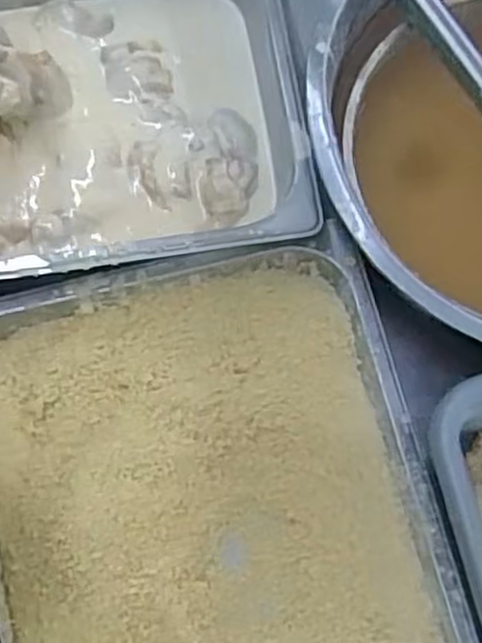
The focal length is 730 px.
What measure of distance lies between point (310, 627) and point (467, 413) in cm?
20.8

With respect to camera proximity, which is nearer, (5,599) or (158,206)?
(5,599)

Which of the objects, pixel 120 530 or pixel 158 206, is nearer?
pixel 120 530

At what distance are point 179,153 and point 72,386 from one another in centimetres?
19.8

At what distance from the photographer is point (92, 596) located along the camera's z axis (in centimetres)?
51.2

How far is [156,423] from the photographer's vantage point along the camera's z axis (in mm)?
549

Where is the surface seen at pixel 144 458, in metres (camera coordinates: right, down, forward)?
(-0.073, 0.104, 0.542)

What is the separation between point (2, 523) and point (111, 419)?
0.352 ft

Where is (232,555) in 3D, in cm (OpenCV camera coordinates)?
(-0.7, 18.2, 55.3)

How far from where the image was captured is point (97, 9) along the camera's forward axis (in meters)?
0.619

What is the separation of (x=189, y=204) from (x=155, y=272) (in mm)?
64

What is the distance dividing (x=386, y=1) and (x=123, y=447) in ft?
1.310

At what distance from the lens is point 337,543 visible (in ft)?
1.771

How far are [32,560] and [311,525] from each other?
0.677 feet

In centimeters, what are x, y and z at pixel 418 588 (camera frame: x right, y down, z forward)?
(12.6, 19.1, 50.9)

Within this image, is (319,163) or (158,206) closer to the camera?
(319,163)

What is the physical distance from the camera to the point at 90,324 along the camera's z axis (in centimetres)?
55.9

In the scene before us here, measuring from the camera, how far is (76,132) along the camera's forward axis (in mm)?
590

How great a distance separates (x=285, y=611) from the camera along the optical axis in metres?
0.543

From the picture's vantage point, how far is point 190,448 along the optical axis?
55.7 centimetres

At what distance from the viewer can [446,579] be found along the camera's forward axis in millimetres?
496
